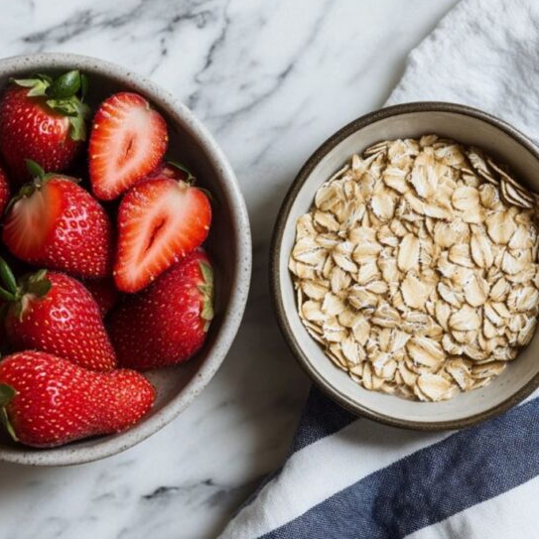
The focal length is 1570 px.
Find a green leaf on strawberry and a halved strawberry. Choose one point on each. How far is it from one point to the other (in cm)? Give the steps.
Green leaf on strawberry: at (63, 97), depth ≈ 46.4 cm
Halved strawberry: at (158, 229), depth ≈ 47.1 cm
Gap across the image ≈ 4.8 cm
Depth gap = 47.1 - 46.4 = 0.7 cm
Straight-line distance = √(gap across the image² + depth gap²) = √(4.8² + 0.7²) = 4.9 cm
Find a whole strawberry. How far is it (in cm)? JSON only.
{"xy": [56, 394], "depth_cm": 45.3}
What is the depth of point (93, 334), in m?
0.47
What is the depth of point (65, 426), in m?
0.46
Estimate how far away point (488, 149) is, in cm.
50.7
